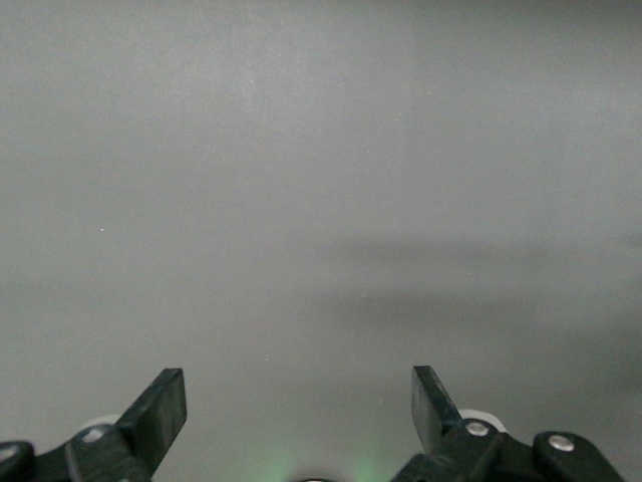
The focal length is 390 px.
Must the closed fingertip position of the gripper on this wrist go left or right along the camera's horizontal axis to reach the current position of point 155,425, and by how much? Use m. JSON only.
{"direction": "left", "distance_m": 0.044}

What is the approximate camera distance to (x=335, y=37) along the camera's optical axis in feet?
1.59

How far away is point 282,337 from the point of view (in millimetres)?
593

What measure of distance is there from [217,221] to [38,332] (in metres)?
0.34

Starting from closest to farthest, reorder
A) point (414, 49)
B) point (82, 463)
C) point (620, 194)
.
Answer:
1. point (82, 463)
2. point (414, 49)
3. point (620, 194)

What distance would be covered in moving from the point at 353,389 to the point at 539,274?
32.6cm

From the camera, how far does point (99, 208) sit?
54.9 cm

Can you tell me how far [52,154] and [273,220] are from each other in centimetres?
31.7

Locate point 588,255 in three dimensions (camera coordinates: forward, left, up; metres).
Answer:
(0.547, -0.375, -0.014)

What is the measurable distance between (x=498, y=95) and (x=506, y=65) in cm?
3.6

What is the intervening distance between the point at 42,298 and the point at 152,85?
36.5 centimetres

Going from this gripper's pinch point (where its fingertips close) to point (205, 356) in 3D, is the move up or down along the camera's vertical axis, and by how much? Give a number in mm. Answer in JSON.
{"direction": "down", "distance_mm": 112}

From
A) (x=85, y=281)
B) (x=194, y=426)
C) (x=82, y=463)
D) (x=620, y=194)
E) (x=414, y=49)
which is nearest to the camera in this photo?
(x=82, y=463)

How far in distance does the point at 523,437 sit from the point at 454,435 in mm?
652

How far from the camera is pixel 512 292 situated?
56.4 cm

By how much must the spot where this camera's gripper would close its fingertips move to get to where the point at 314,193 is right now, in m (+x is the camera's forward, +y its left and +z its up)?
(0.371, 0.003, 0.134)

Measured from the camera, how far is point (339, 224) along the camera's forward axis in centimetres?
54.5

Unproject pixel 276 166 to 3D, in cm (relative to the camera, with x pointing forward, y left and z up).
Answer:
(52.7, 6.5, 10.7)

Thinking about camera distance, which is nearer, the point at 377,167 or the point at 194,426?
the point at 377,167

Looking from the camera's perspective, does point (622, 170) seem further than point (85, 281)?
No

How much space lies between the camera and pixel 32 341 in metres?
0.61

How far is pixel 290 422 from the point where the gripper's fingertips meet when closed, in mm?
520

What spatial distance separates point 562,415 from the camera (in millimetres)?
613

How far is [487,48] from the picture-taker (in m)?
0.48

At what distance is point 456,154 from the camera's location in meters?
0.52

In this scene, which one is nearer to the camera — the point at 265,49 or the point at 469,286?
the point at 265,49

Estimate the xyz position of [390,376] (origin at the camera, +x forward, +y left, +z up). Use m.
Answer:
(0.604, -0.104, -0.203)
